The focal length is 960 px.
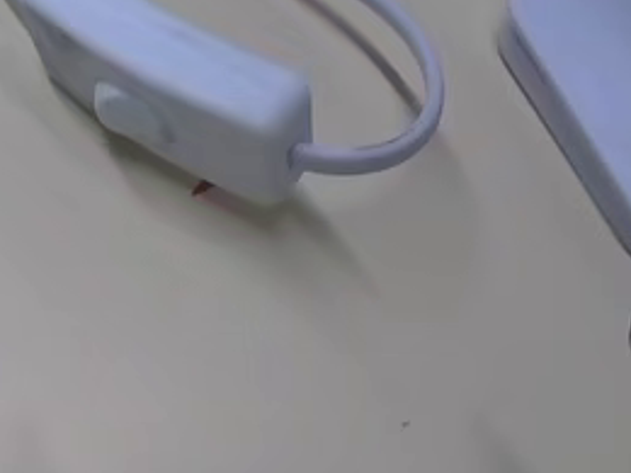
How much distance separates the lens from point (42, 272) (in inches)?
6.72

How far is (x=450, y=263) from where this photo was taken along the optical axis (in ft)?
0.64

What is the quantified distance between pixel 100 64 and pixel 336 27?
6.9cm

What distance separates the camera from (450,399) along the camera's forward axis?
17.8 cm

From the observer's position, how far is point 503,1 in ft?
0.77

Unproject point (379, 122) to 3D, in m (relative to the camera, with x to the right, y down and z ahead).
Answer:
(0.013, -0.024, 0.209)

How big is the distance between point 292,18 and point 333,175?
0.178 feet

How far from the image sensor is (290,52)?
0.21m

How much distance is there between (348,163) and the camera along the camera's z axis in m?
0.18

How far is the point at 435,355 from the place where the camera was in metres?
0.18

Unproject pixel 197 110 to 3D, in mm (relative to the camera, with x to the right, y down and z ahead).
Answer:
(-20, -21, 163)

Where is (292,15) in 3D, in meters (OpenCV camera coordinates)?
(-0.006, -0.050, 0.218)

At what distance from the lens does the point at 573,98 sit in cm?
20.7

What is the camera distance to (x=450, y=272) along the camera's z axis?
0.635ft

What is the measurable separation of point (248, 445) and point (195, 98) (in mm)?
60

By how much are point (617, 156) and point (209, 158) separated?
0.278ft

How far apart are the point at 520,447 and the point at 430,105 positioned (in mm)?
70
